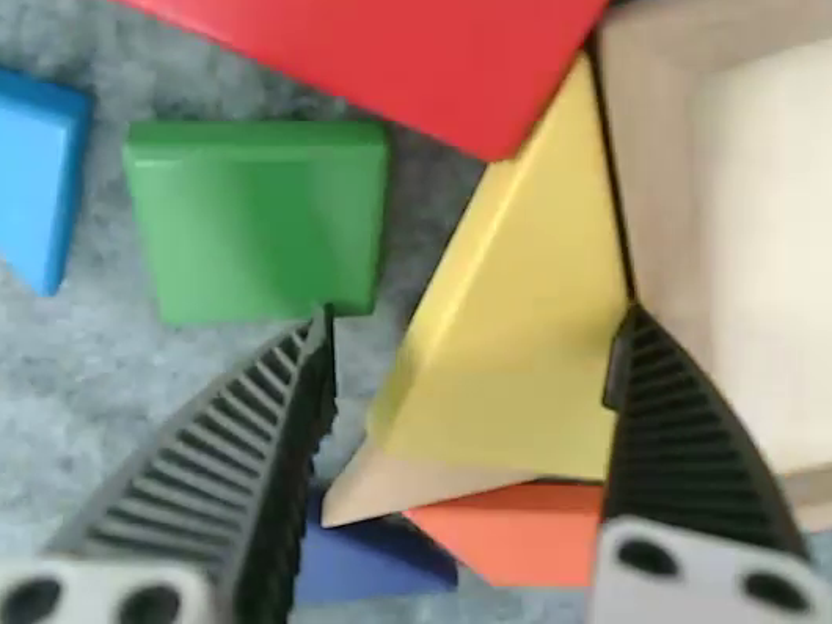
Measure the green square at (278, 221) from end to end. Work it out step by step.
Real size ≈ 3.5 cm
Opposite edges: (139, 223), (382, 220)
Size in the image = √((382 − 139)² + (223 − 220)²) = 243 px
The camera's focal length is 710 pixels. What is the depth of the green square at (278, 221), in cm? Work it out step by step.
Depth = focal length × real size / size in the image = 710 × 3.5 / 243 = 10.2 cm
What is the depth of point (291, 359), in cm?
11.2
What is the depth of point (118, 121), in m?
0.100
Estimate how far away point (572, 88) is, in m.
0.092
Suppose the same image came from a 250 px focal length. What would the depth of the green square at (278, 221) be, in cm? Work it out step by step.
Depth = focal length × real size / size in the image = 250 × 3.5 / 243 = 3.6 cm
